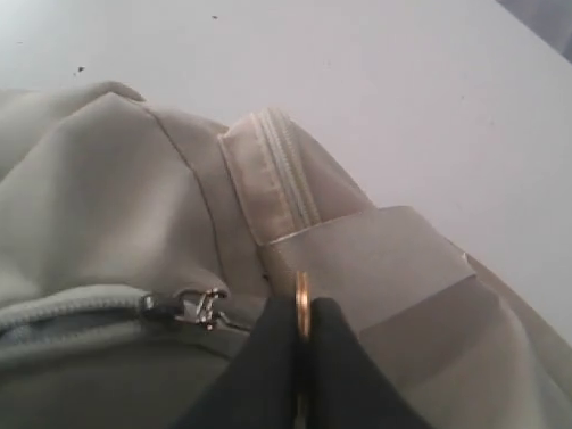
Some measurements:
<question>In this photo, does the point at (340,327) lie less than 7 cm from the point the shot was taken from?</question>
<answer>no</answer>
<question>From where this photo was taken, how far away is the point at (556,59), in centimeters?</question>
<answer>38.0 cm</answer>
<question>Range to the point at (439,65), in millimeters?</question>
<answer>383 mm</answer>
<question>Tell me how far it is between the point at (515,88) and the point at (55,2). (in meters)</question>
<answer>0.346 m</answer>
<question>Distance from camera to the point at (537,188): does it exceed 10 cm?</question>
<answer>yes</answer>
